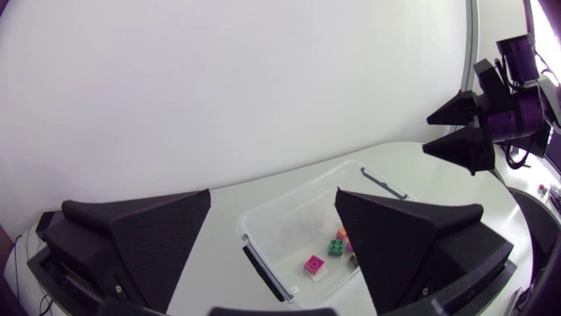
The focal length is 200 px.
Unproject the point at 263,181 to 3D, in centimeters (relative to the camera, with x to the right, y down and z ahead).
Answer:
(-2.9, 12.3, 63.3)

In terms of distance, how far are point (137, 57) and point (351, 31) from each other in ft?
2.017

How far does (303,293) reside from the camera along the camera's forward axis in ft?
1.025

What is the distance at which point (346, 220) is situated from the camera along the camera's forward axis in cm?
9.1

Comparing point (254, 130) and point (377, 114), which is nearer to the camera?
point (254, 130)

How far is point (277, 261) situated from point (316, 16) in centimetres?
63.5

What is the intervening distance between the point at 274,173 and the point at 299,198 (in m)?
0.327

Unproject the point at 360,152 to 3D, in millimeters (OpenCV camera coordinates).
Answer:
(354, 37, 741)

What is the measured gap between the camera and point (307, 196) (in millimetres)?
357

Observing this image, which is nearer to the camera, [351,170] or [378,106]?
[351,170]

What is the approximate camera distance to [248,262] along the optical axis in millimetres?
386

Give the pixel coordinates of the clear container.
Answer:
[285,219]

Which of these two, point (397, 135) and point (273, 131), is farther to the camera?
point (397, 135)

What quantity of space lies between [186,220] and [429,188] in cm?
74.5

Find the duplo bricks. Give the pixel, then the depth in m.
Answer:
(313, 264), 0.357 m

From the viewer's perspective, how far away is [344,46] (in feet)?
1.775

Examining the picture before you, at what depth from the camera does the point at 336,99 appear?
62.1 cm

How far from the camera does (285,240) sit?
366 mm

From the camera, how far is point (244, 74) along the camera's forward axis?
1.600 feet
